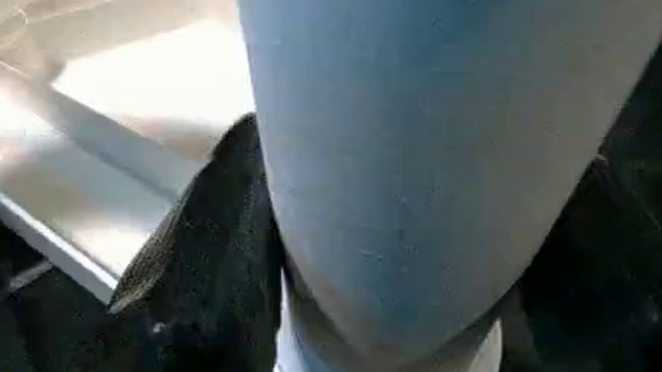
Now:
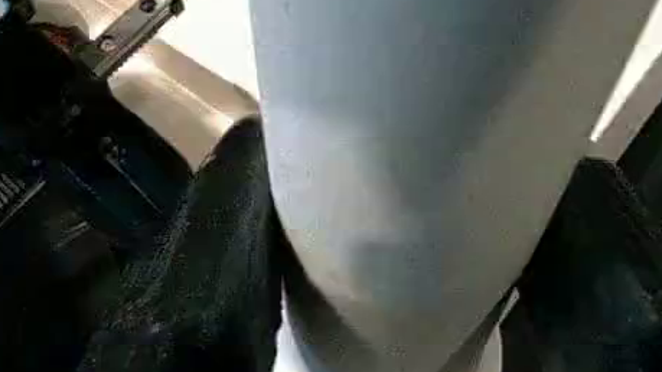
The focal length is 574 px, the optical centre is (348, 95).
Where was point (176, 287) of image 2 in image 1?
on the gripper
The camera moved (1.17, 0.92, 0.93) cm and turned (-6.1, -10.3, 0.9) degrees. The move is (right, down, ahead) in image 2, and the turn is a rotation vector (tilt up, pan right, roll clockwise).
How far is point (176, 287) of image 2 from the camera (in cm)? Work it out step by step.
Match in image 1: it moves with the camera, so can't triangulate
Depth ≈ 6.2 cm
